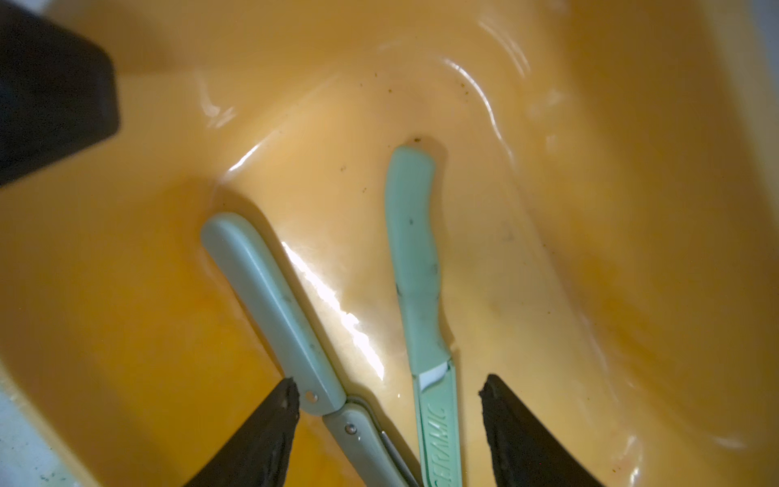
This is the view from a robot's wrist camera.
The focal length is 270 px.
Compared with the fingertips, the grey-green folding fruit knife @ <270, 308> sits off to the side by 5 cm left.
The alignment correction needed for the mint fruit knife @ <415, 262> in the gripper frame is 1 cm right and 3 cm up.
In the pointing direction, the distance still to close between the jaws and the grey-green folding fruit knife @ <270, 308> is 3 cm.
